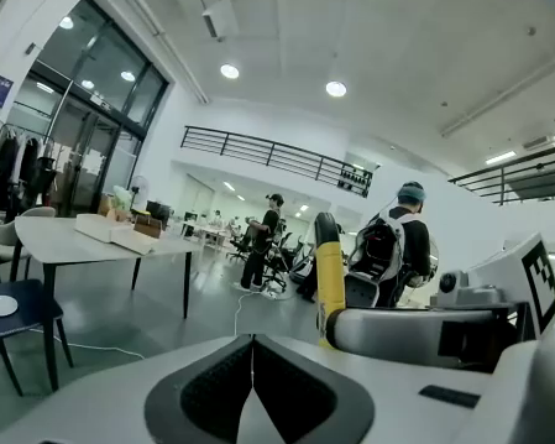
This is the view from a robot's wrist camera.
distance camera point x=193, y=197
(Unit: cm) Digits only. 598.5
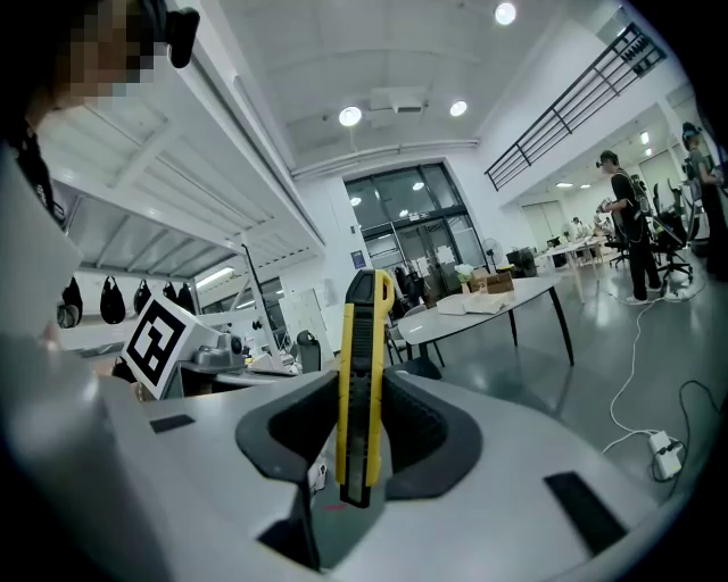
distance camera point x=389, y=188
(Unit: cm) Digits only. 463.7
